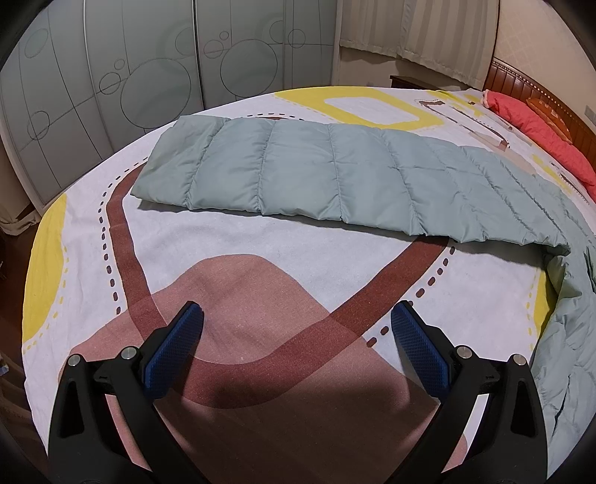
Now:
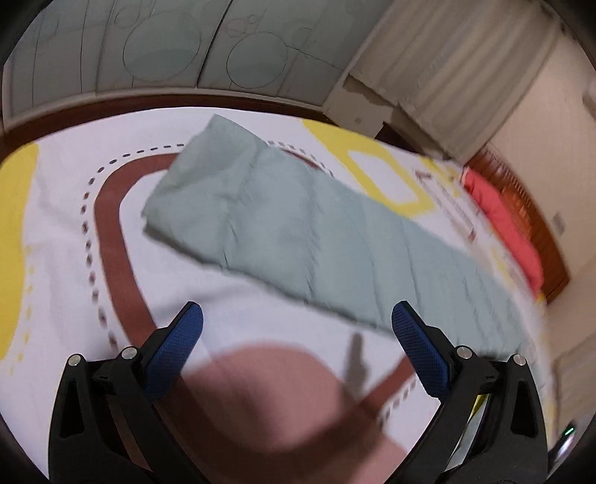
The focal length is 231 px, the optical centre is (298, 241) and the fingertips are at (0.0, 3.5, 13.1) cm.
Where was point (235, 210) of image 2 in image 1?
[197, 168]
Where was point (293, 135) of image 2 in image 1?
[263, 105]
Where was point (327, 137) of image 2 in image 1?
[300, 96]
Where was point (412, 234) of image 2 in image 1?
[395, 139]
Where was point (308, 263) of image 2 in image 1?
[258, 183]
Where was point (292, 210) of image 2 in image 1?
[245, 152]
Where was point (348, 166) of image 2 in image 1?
[324, 110]
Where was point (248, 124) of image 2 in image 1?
[217, 112]
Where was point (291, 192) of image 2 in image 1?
[244, 140]
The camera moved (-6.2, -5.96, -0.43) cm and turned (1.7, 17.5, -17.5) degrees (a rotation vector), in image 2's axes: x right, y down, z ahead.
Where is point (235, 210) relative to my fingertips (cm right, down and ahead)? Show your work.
Match in image 1: (197, 168)
Lens distortion: too large to triangulate
Depth by eye: about 13.6 cm
Right of the camera = (x - centre x) * depth / focal length = (235 - 298) * 13.6 / 231 = -3.7 cm
Down from the camera = (y - centre y) * depth / focal length = (210 - 241) * 13.6 / 231 = -1.8 cm
From the fingertips = (right, down, depth) - fingertips = (-3.7, -1.8, 13.6) - (0.0, 3.5, 13.1) = (-3.7, -5.3, 0.5) cm
If I closed now, would that point be between the fingertips? no
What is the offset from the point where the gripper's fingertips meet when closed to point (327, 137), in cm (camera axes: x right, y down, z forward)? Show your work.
Match in image 1: (300, 96)
Lens distortion: too large to triangulate
Depth by eye: about 30.0 cm
Right of the camera: about 4.1 cm
Down from the camera: about -14.5 cm
From the fingertips = (right, down, depth) - fingertips = (4.1, -14.5, 30.0) - (0.0, 3.5, 13.1) = (4.1, -18.0, 16.9) cm
If I closed now, would that point be between the fingertips? no
